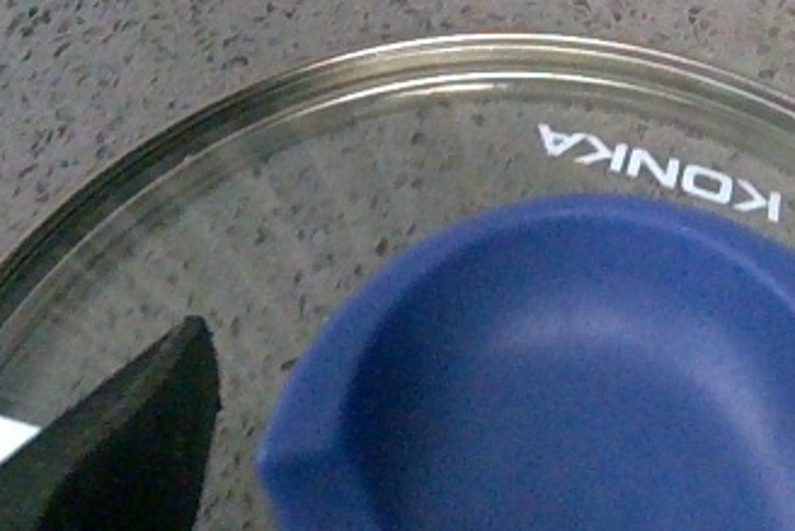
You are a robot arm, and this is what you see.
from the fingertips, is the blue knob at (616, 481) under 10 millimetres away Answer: No.
